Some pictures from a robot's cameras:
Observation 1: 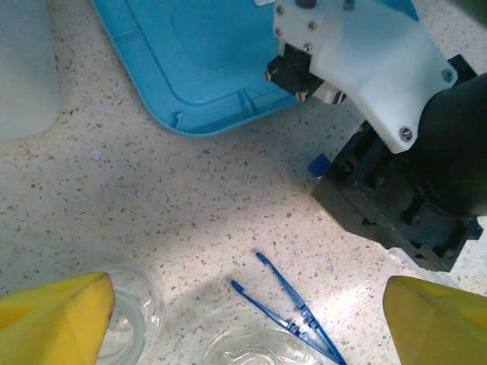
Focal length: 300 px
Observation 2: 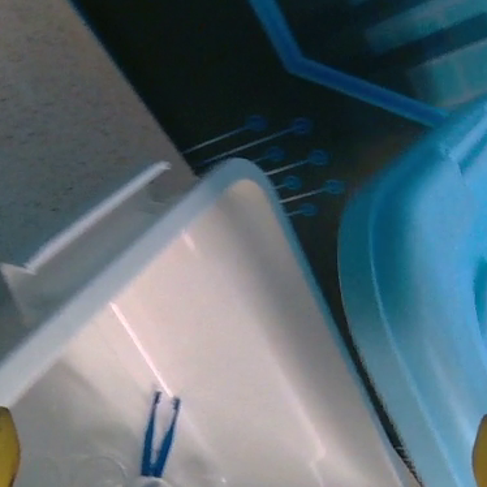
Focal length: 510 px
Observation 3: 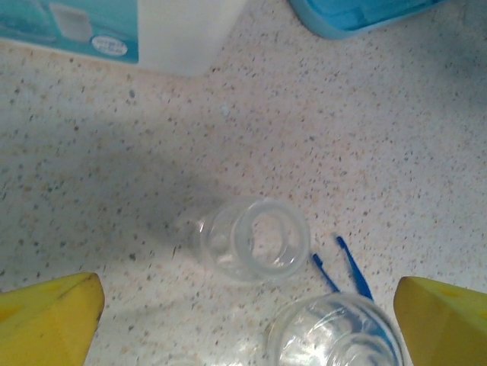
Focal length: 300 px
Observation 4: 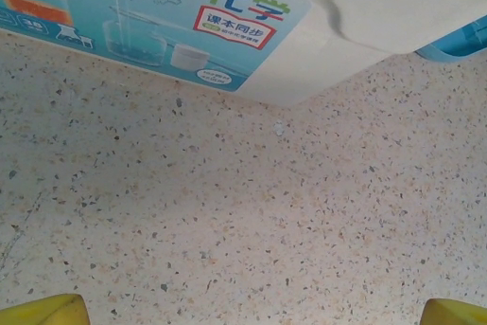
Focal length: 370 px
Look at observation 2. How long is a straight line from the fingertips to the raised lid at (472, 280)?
10.2 cm
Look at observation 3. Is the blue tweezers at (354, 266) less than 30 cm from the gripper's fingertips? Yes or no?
yes
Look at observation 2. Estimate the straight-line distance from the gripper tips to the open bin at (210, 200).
18.2 cm
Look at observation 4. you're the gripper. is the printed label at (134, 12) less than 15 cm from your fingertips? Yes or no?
yes
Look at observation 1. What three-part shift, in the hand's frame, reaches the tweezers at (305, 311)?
right by 4.0 cm; down by 9.9 cm; forward by 7.4 cm
